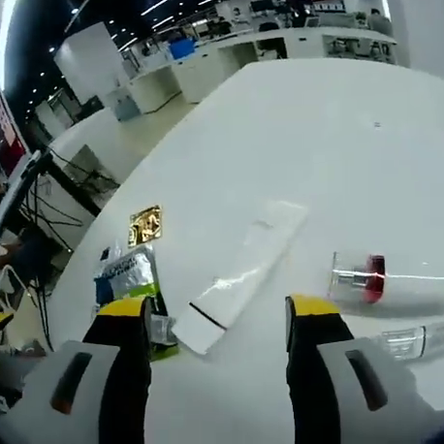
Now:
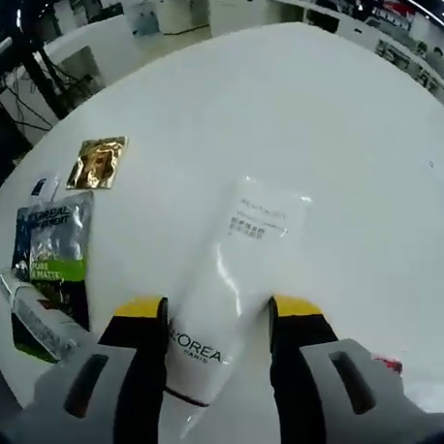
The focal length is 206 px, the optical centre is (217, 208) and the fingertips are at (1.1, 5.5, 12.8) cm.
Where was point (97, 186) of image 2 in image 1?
[151, 238]
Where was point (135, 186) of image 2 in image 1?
[180, 234]
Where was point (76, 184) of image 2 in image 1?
[135, 242]
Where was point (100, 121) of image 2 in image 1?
[135, 200]
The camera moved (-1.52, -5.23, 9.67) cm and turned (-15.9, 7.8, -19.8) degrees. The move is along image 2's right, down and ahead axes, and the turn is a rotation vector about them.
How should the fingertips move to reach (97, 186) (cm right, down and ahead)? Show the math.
Same point in image 1: (151, 238)
Lens distortion: too large to triangulate
Depth by eye ≈ 16.6 cm
Right of the camera ≈ -11.1 cm
Down from the camera ≈ -2.1 cm
Offset = (right, down, depth) − fingertips = (-11.1, -2.1, 16.6) − (1.1, 5.5, 12.8) = (-12.2, -7.6, 3.8) cm
Is that point where the fingertips would close? no
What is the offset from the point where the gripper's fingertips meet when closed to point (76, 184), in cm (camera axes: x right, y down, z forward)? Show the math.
Same point in image 1: (135, 242)
Lens distortion: too large to triangulate
Depth by eye ≈ 16.9 cm
Right of the camera ≈ -14.1 cm
Down from the camera ≈ -2.4 cm
Offset = (right, down, depth) − fingertips = (-14.1, -2.4, 16.9) − (1.1, 5.5, 12.8) = (-15.2, -7.9, 4.1) cm
Is that point where the fingertips would close? no
